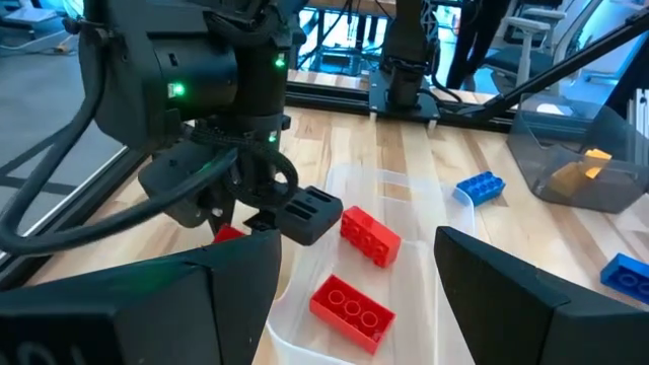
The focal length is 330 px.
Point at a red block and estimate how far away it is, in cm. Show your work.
Position in the image: (350, 312)
Endpoints: (317, 290), (383, 334)
Size in pixels = sqrt((383 - 317)**2 + (334 - 290)**2) = 79 px
Actual size ~ 6.4 cm
Depth = focal length * actual size / size in pixels = 330 * 6.4 / 79 = 26.7 cm
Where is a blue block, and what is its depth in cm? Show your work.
Position in the image: (483, 187)
Endpoints: (476, 176), (488, 200)
Size in pixels = sqrt((488 - 476)**2 + (200 - 176)**2) = 27 px
Actual size ~ 3.6 cm
Depth = focal length * actual size / size in pixels = 330 * 3.6 / 27 = 44.0 cm
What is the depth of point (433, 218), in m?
0.404
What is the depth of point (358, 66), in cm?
289.3
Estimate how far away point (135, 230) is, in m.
0.345
